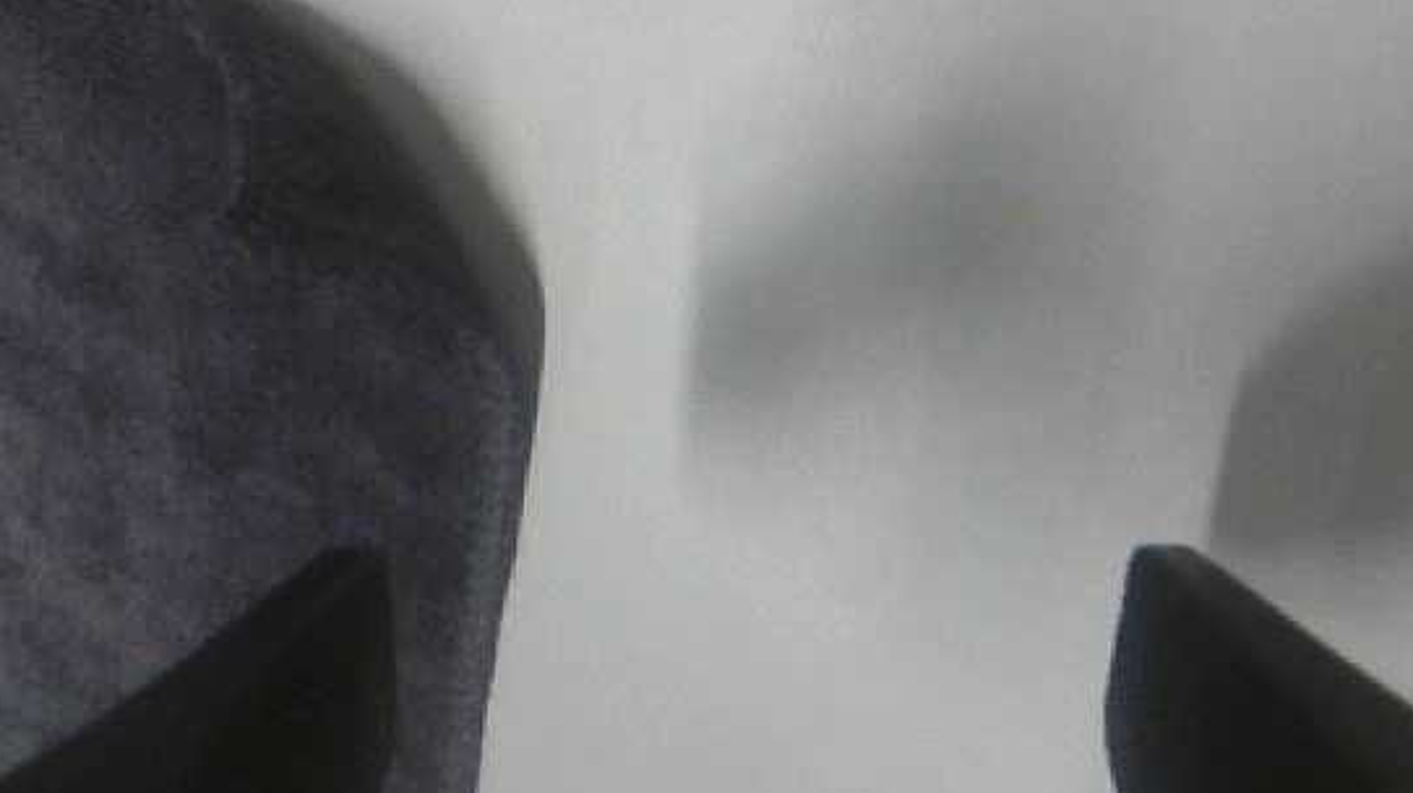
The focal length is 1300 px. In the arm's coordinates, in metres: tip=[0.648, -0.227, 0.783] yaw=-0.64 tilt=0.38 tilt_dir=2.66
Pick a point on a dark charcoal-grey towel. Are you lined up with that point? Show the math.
Dark charcoal-grey towel: pixel (215, 363)
Where the gripper would land: (882, 421)
Error right in the picture ≈ -0.097 m
Error up in the picture ≈ -0.009 m, ignoring height (the point only appears above the landing spot because of the viewpoint)
Picture right, in the arm's axes = (cos(yaw), sin(yaw)) = (cos(-0.64), sin(-0.64)) = (0.802, -0.597)
Picture up, in the arm's axes = (-sin(yaw), cos(yaw)) = (0.597, 0.802)
Move = error right · picture right + error up · picture up = -0.097 · (0.802, -0.597) + (-0.009) · (0.597, 0.802) = (-0.083, 0.051) m
Goal = tip + move = (0.648, -0.227) + (-0.083, 0.051) = (0.565, -0.176) m
Distance to move = √((-0.083)² + 0.051²) = 0.097 m
Lined up (within 0.02 m)? 0.097 ≥ 0.02, so no
